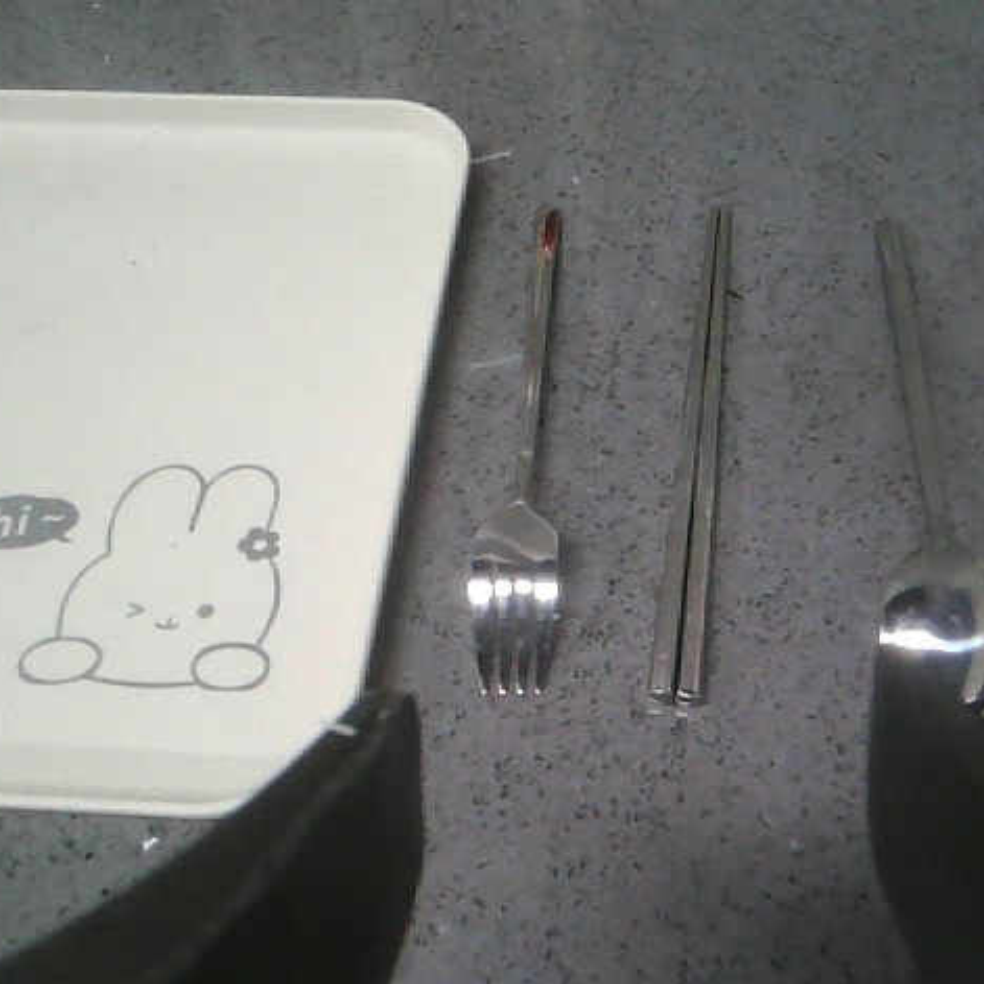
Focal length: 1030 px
Q1. the move, not forward, that aims the claw at the shiny metal handle near (891, 245) in meters? No need to be exact. Format: JSON Positive means right and up.
A1. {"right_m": 0.09, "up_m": 0.02}

Q2. Should the hand be moved left or right to match up with the spoon? Format: JSON
A2. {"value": "right"}

Q3. Along the direction of approach, how far does the shiny metal handle near (891, 245) lie ahead of the tips in meters? No need to be exact. Format: JSON
A3. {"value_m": 0.27}

Q4. Say how far the tool tip is from the fork. [meters] No need to be exact. Format: JSON
A4. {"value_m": 0.18}

Q5. Along the approach axis only, how far from the fingertips to the spoon in meters? No need to be exact. Format: JSON
A5. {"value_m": 0.15}

